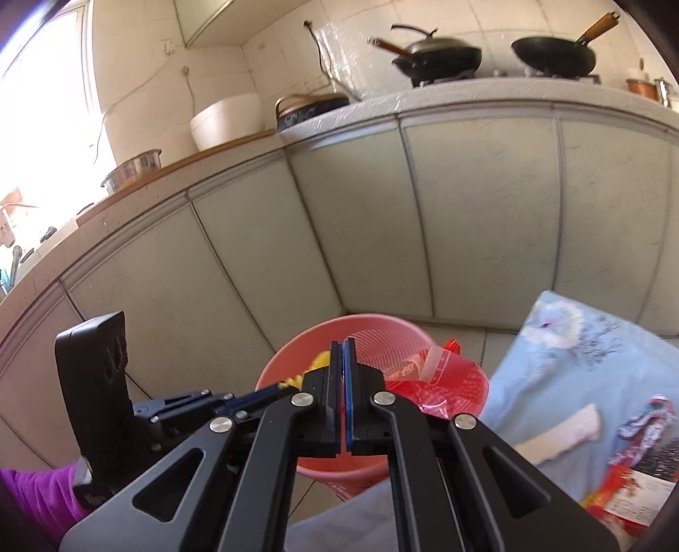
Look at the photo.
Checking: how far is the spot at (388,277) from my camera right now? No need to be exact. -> 862 mm
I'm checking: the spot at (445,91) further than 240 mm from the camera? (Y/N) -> Y
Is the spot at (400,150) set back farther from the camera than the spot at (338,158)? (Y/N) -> N
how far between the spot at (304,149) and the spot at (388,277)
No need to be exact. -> 492 mm
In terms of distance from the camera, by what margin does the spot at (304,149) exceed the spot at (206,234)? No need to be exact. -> 152 mm
